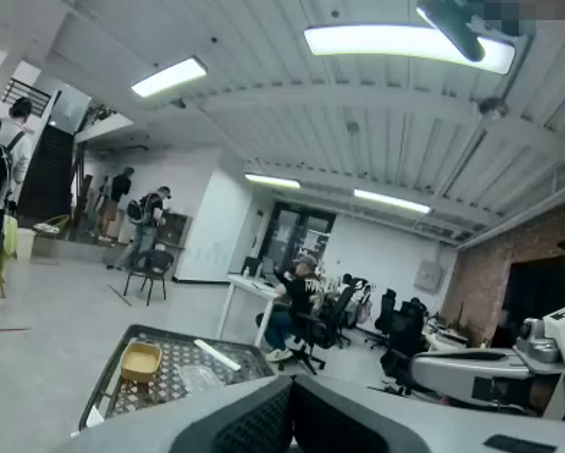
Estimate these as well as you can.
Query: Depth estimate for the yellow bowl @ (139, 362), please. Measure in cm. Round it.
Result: 56 cm
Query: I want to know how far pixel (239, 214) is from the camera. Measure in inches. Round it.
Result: 205 in
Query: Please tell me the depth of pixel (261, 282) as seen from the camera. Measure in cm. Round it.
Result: 244 cm
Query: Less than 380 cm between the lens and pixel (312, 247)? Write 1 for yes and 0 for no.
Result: 0
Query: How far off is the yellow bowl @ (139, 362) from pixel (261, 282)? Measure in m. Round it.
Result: 1.91 m
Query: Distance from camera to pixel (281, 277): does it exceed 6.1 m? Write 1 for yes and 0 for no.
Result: 0
